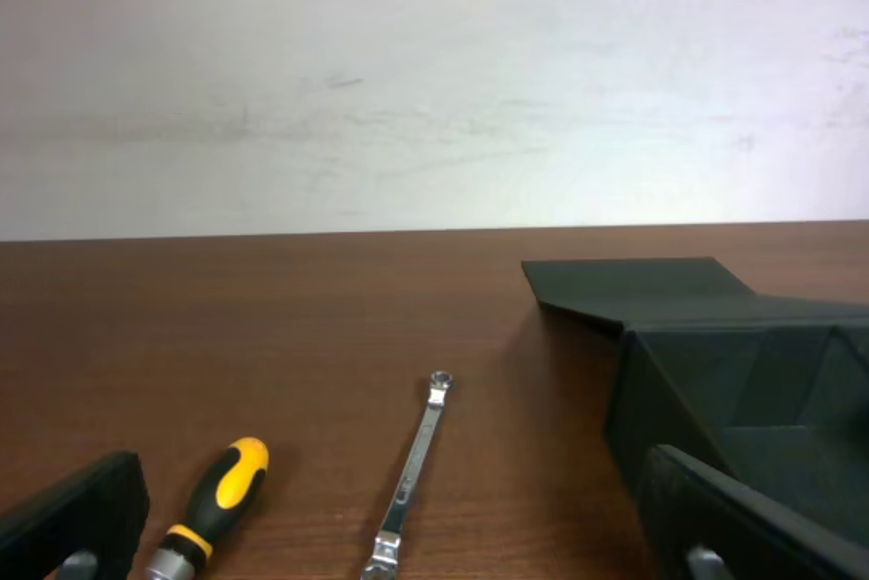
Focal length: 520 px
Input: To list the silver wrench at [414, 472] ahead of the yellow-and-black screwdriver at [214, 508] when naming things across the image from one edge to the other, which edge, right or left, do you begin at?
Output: right
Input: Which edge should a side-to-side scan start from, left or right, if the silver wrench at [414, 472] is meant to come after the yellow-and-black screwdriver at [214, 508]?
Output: left
